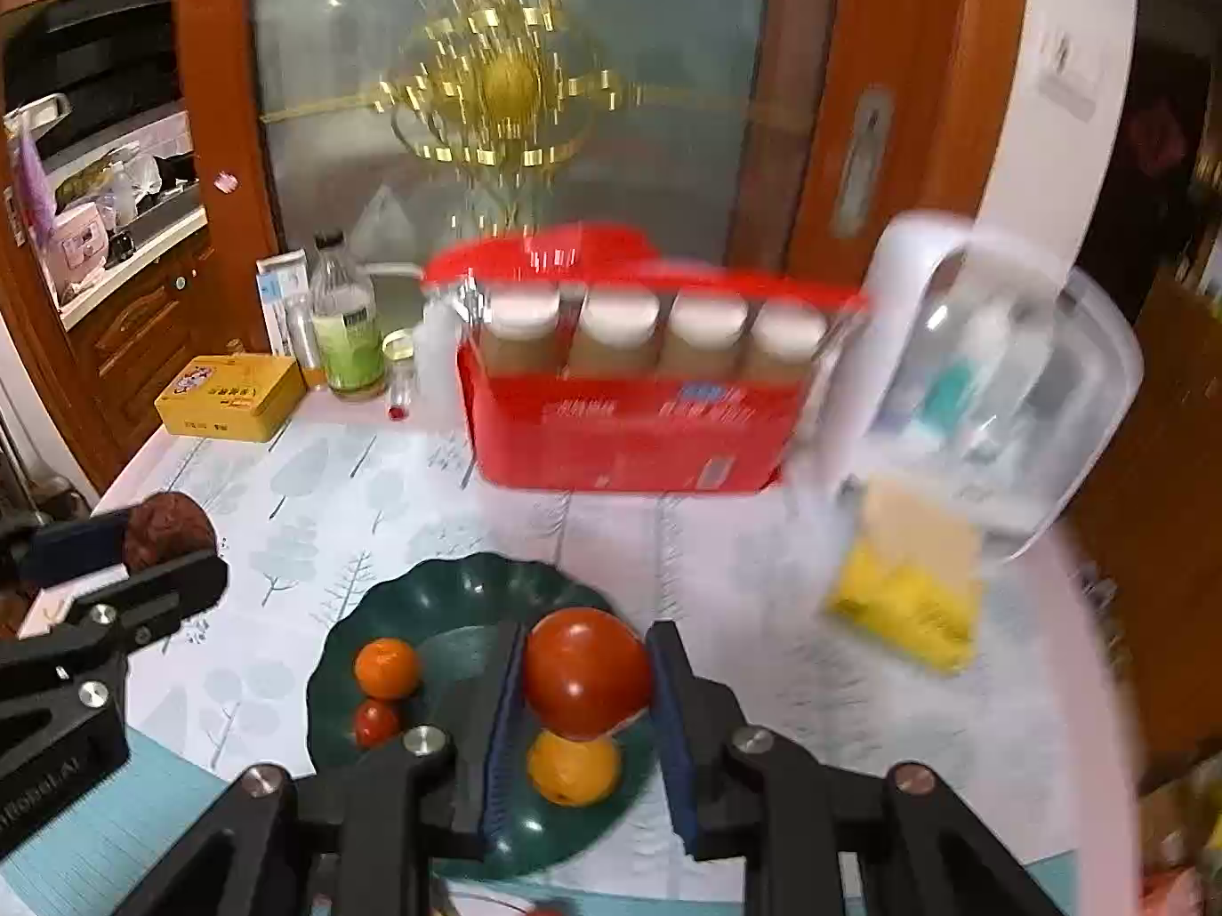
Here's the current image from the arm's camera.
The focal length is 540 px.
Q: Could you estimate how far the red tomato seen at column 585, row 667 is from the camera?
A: about 98 millimetres
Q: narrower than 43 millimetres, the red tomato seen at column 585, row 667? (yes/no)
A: yes
